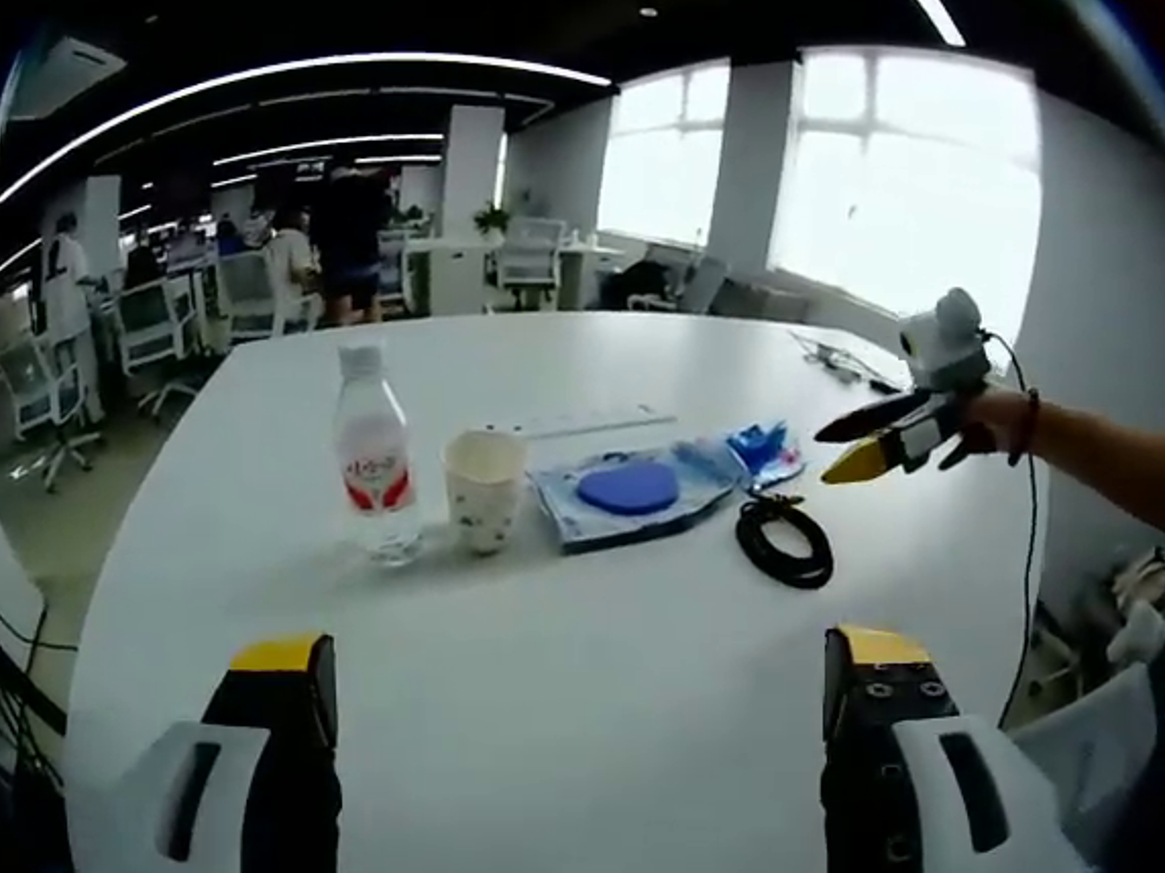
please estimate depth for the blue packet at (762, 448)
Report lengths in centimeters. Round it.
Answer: 50 centimeters.
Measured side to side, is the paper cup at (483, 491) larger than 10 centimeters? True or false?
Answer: False.
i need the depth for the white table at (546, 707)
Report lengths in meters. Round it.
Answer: 0.23 meters.
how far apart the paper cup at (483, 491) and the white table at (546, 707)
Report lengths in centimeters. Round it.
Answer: 15 centimeters.
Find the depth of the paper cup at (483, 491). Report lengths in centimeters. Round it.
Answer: 30 centimeters.
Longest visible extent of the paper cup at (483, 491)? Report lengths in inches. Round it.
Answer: 4 inches.
